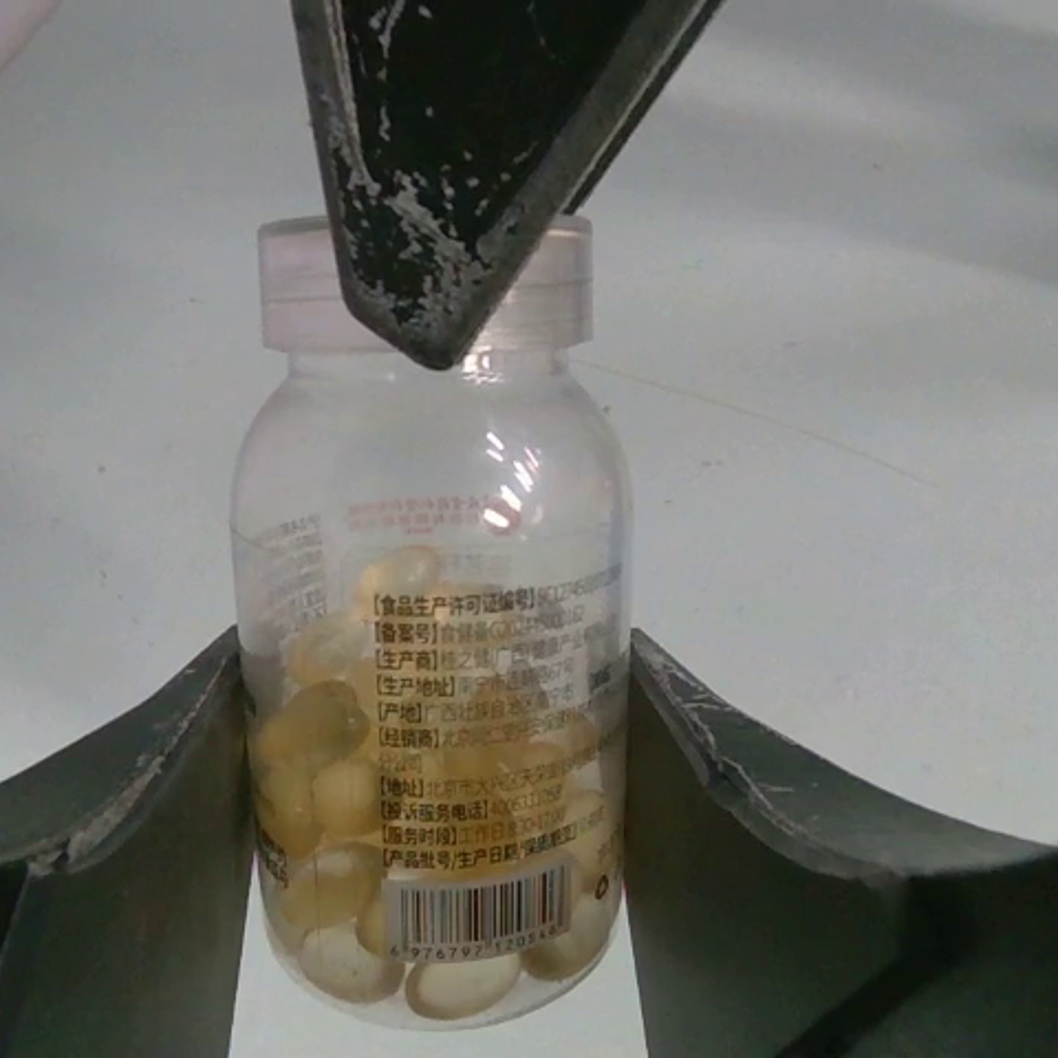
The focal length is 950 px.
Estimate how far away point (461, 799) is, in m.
0.105
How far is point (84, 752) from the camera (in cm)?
9.6
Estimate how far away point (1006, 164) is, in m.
0.455
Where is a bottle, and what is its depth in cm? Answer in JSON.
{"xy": [428, 486], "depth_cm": 10.5}
